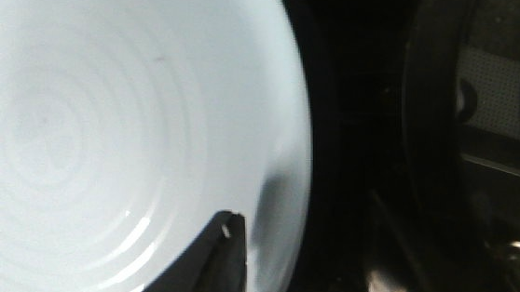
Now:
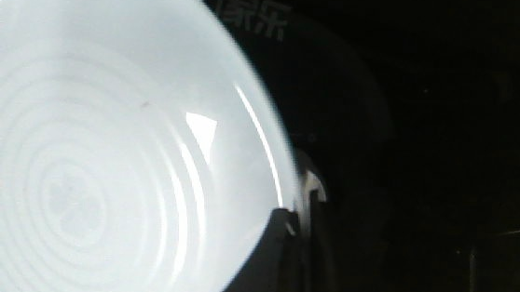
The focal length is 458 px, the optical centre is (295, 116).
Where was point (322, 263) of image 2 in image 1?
on the gripper
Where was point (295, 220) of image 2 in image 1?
on the gripper
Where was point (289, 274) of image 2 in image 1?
on the gripper
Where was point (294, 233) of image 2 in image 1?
on the gripper
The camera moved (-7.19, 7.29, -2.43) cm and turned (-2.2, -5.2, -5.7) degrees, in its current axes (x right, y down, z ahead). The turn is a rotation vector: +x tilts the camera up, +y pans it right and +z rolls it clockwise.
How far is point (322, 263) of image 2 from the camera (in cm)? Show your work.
In image 1: it moves with the camera, so can't triangulate
Depth by eye ≈ 8.6 cm
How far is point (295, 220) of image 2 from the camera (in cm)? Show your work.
In image 1: it moves with the camera, so can't triangulate
Depth by eye ≈ 10.3 cm
